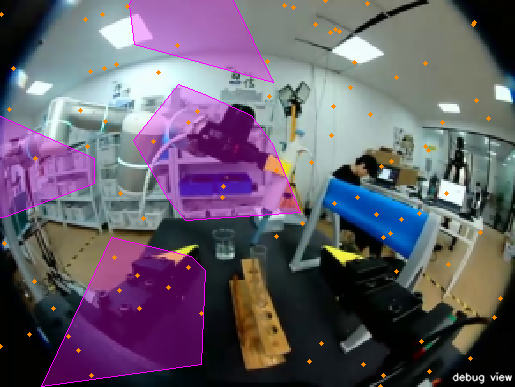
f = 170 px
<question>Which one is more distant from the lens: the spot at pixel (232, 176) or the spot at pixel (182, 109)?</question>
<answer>spot at pixel (232, 176)</answer>
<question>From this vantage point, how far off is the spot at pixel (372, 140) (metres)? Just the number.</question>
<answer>2.9</answer>
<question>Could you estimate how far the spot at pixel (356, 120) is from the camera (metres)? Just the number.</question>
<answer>2.7</answer>
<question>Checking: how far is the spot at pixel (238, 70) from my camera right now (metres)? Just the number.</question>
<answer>2.1</answer>
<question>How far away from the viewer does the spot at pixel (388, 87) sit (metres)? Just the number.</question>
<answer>2.3</answer>
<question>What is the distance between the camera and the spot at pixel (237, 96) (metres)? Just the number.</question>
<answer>2.2</answer>
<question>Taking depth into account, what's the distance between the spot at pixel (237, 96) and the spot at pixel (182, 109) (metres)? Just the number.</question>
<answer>2.2</answer>
